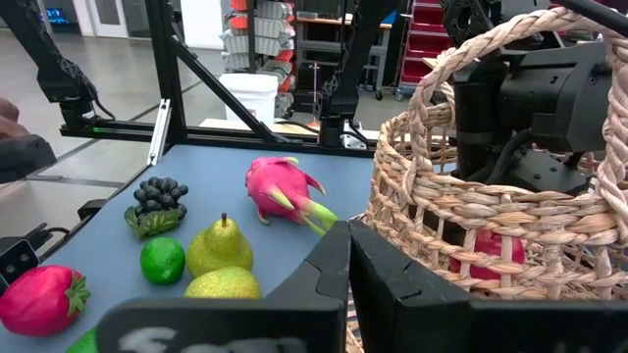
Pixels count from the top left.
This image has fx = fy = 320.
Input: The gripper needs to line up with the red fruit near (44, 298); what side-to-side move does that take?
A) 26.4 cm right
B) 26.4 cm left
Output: B
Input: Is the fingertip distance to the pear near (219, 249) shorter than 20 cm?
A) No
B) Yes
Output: A
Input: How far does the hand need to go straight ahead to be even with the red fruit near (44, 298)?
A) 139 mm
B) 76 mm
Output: A
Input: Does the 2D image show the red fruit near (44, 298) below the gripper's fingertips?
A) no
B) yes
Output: B
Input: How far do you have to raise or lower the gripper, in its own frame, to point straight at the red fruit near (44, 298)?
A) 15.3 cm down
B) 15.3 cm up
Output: A
